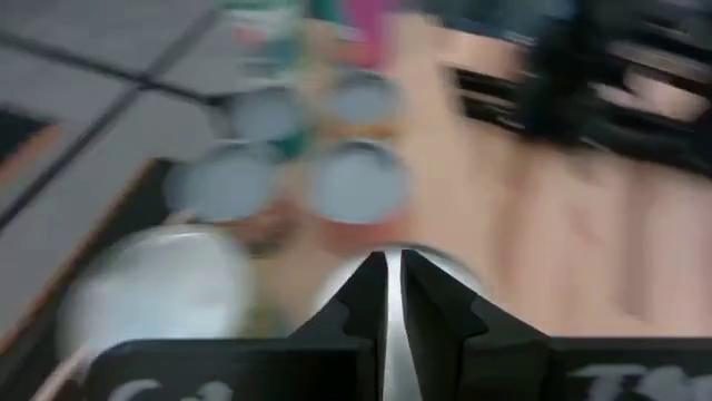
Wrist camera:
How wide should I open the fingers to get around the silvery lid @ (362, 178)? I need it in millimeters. 59 mm
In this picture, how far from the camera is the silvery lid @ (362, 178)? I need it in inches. 9 in
